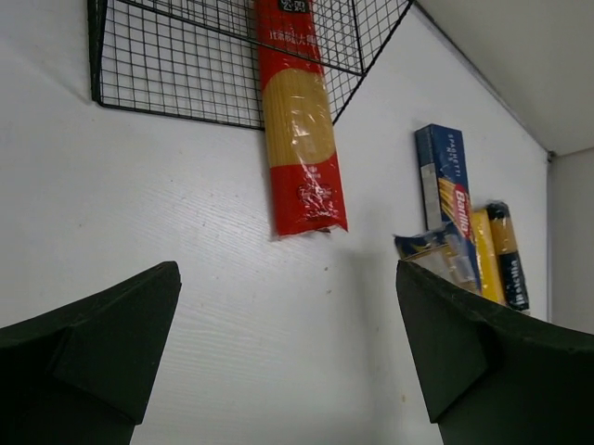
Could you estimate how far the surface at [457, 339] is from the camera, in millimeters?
93 millimeters.
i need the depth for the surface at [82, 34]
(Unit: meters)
Roughly 0.313 meters.
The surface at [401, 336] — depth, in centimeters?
Roughly 47.7 centimeters.
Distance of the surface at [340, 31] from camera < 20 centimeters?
no
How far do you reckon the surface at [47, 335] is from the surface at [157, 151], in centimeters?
approx 28.6 centimeters
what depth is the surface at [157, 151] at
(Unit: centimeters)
33.4 centimeters or so.
